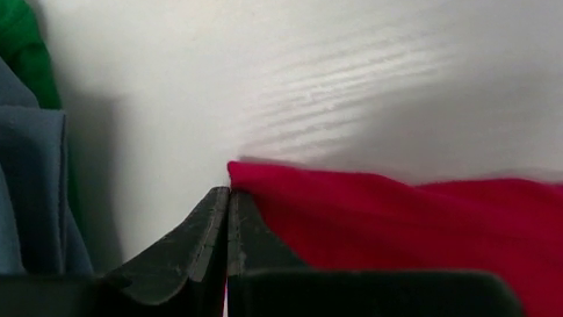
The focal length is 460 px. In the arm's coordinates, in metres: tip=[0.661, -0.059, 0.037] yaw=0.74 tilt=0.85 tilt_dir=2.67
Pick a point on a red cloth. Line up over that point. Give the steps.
Red cloth: pixel (549, 237)
Spot straight below the gripper: (234, 195)
Gap right in the image ≈ 0.088 m
Gap up in the image ≈ 0.000 m
Image right, in the arm's axes = (cos(yaw), sin(yaw)) = (cos(0.74), sin(0.74)) = (0.738, 0.674)
Image up, in the arm's axes = (-sin(yaw), cos(yaw)) = (-0.674, 0.738)
Move = gap right × image right + gap up × image up = 0.088 × (0.738, 0.674) + 0.000 × (-0.674, 0.738) = (0.065, 0.059) m
Goal = tip + move = (0.661, -0.059) + (0.065, 0.059) = (0.726, 0.000) m
Distance to move = √(0.065² + 0.059²) = 0.088 m
Already lined up (within 0.02 m)? 0.088 ≥ 0.02, so no
